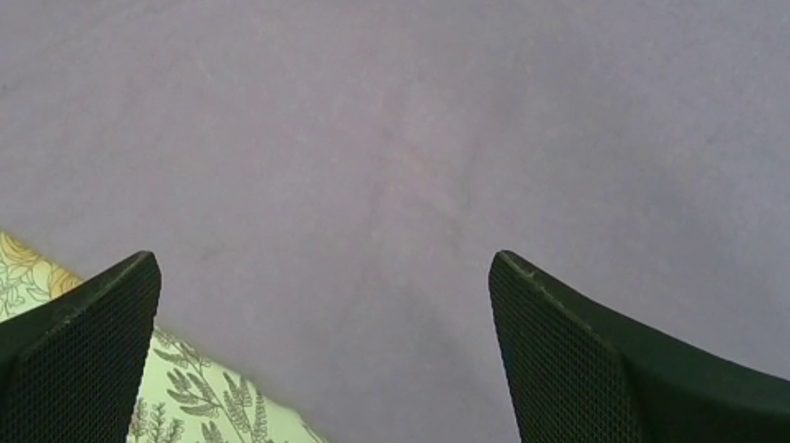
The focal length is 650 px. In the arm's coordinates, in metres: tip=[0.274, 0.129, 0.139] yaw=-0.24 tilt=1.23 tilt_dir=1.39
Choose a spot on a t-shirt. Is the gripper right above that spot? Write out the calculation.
T-shirt: pixel (325, 43)
Where the gripper would land: (381, 332)
Error right in the picture ≈ -0.022 m
Error up in the picture ≈ 0.137 m
Picture right, in the arm's axes = (cos(yaw), sin(yaw)) = (cos(-0.24), sin(-0.24)) = (0.971, -0.238)
Picture up, in the arm's axes = (-sin(yaw), cos(yaw)) = (0.238, 0.971)
Move = error right × picture right + error up × picture up = -0.022 × (0.971, -0.238) + 0.137 × (0.238, 0.971) = (0.011, 0.138) m
Goal = tip + move = (0.274, 0.129) + (0.011, 0.138) = (0.285, 0.267) m
Length of the move = √(0.011² + 0.138²) = 0.138 m
Lined up (within 0.02 m)? 0.138 ≥ 0.02, so no
